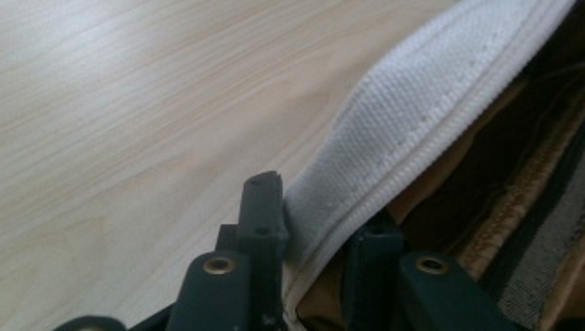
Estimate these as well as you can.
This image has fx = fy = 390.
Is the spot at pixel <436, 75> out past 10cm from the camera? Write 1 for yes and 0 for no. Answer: 0
